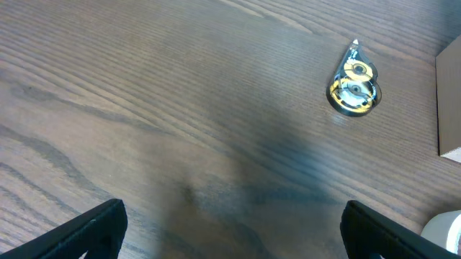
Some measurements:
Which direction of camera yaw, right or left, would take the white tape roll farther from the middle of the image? Left
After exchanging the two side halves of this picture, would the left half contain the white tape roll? Yes
